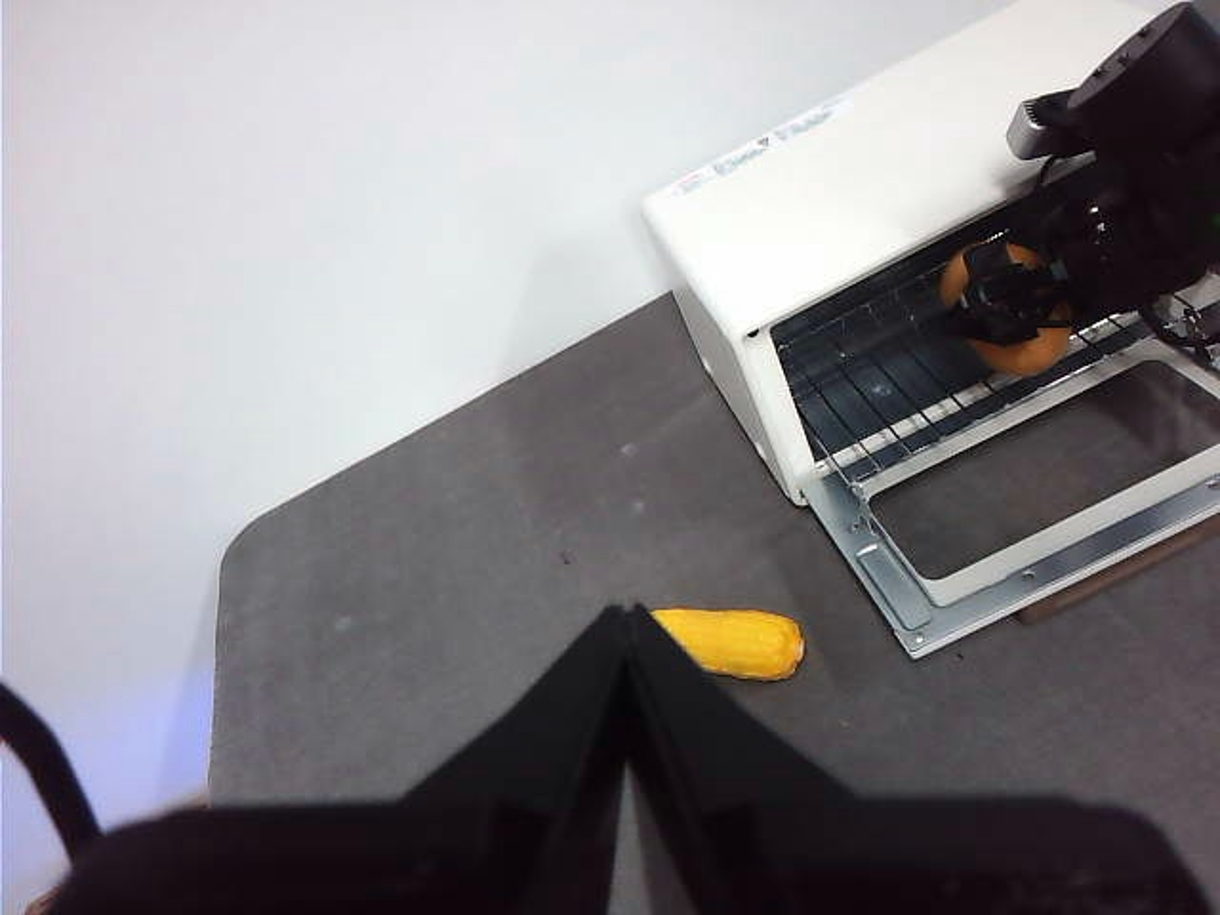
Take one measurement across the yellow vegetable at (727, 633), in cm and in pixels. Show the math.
Physical size ≈ 4.2 cm
Opposite edges: (727, 672), (728, 610)
Size in the image = √((728 − 727)² + (672 − 610)²) = 62 px
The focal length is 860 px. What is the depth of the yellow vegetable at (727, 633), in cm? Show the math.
Depth = focal length × physical size ÷ size in the image = 860 × 4.2 ÷ 62 = 58.3 cm
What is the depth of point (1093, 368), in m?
0.629
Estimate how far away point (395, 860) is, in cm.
5.3
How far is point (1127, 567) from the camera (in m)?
0.543
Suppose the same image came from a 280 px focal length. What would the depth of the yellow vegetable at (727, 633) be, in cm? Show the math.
Depth = focal length × physical size ÷ size in the image = 280 × 4.2 ÷ 62 = 19.0 cm
